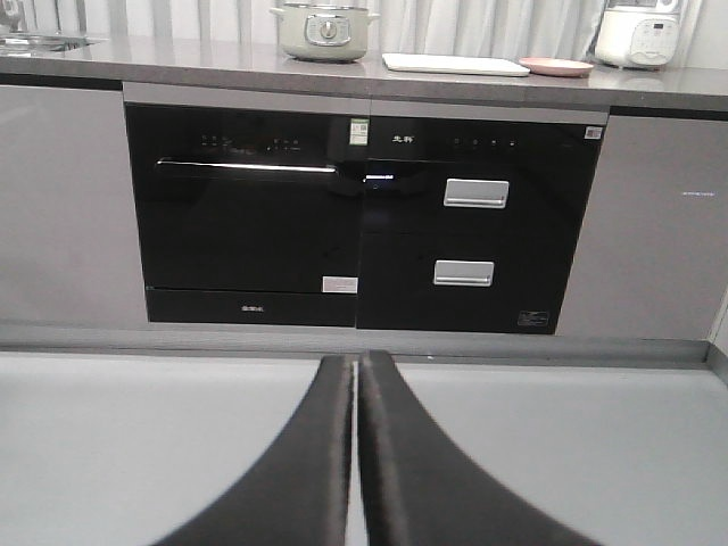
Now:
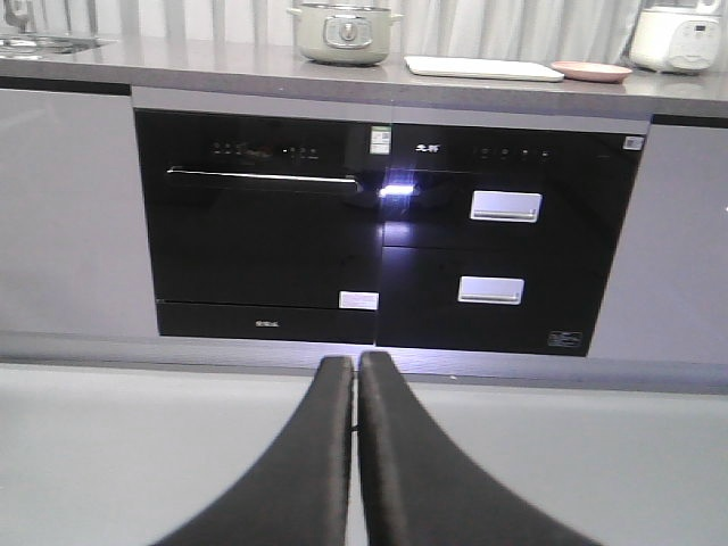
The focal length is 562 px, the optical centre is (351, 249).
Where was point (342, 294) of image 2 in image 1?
[325, 278]
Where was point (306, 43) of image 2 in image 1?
[288, 41]
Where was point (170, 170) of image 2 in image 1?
[159, 161]
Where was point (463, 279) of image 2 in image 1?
[438, 262]
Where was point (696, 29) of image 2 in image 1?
[655, 26]
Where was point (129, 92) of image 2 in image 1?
[120, 88]
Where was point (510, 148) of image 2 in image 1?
[479, 138]
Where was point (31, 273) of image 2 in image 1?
[25, 262]
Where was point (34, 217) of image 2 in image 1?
[29, 208]
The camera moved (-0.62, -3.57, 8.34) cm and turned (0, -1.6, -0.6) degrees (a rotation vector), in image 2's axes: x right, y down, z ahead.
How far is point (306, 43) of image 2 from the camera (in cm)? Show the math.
Same point in image 1: (288, 41)
Lens distortion: small
Without the rotation = (288, 41) rotated by (0, 1.6, 0.6) degrees = (306, 41)
Disparity in y = 41 − 43 = -2 px, too small to triangulate
Depth ≈ 143.4 cm
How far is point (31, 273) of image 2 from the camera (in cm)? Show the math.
Same point in image 1: (25, 262)
Lens distortion: small
Without the rotation = (25, 262) rotated by (0, 1.6, 0.6) degrees = (46, 259)
Disparity in x = 46 − 31 = 15 px
Pixels from centre = 46 − 351 = -305 px
Depth = (focal length × move right − pixels from centre × move ahead) / disparity = (562 × (-0.62) − (-305) × 8.34) / 15 = (-348.44 − (-2543.7)) / 15 = 2195.26 / 15 = 146.4 cm
